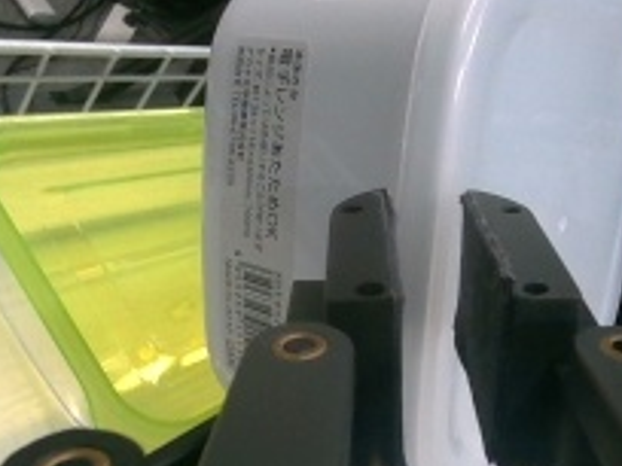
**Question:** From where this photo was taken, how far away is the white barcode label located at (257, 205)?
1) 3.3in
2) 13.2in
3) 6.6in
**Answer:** 3

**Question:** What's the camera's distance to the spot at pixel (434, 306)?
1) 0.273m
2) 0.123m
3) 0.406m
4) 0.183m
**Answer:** 2

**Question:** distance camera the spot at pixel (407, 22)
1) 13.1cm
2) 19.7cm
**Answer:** 1

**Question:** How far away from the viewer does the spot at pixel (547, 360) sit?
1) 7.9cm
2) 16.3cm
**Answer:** 1

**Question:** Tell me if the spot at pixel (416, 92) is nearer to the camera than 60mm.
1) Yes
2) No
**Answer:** 2

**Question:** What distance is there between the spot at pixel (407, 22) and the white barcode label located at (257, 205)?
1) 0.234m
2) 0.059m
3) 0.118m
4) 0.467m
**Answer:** 2

